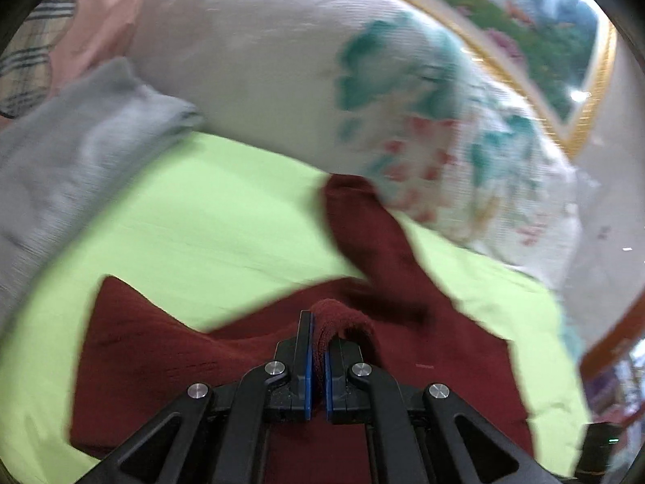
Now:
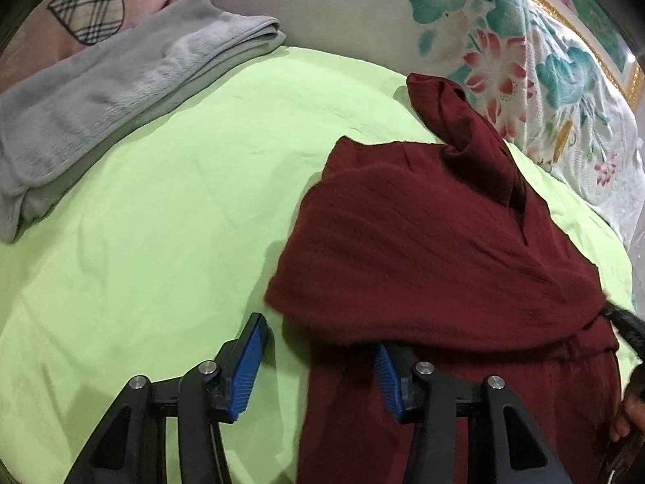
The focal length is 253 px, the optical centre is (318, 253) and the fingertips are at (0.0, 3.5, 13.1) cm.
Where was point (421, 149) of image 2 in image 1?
[317, 291]
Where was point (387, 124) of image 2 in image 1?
[287, 258]
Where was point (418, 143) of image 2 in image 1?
[316, 283]
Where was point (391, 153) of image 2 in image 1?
[287, 298]
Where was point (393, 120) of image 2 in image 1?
[294, 251]
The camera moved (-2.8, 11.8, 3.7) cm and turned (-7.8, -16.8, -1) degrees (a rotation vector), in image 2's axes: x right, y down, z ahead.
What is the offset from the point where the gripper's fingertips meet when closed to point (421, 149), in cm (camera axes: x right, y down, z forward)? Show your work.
In image 1: (317, 291)
Lens distortion: too large to triangulate
Estimated depth ≈ 24.2 cm
Right of the camera ≈ 11.3 cm
Down from the camera ≈ -11.4 cm
Offset = (right, down, depth) - fingertips = (11.3, -11.4, 24.2) - (0.0, 3.5, 13.1) = (11.3, -14.9, 11.1) cm
Between the fingers? no
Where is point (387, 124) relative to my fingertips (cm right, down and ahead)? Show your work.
In image 1: (287, 258)
Lens distortion: too large to triangulate
Estimated depth ≈ 26.5 cm
Right of the camera ≈ 8.3 cm
Down from the camera ≈ -15.4 cm
Offset = (right, down, depth) - fingertips = (8.3, -15.4, 26.5) - (0.0, 3.5, 13.1) = (8.3, -18.9, 13.4) cm
Between the fingers? no
